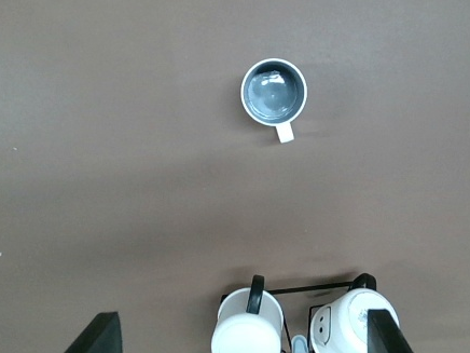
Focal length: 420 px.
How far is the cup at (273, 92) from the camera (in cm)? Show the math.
Physical span ≈ 9.0 cm
Edges: (263, 123), (284, 60)
Span in pixels = sqrt((284 - 263)^2 + (123 - 60)^2) = 66 px
Depth = focal length * physical span / span in pixels = 420 * 9.0 / 66 = 57.3 cm
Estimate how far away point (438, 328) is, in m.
0.67
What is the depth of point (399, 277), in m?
0.66
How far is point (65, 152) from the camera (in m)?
0.62
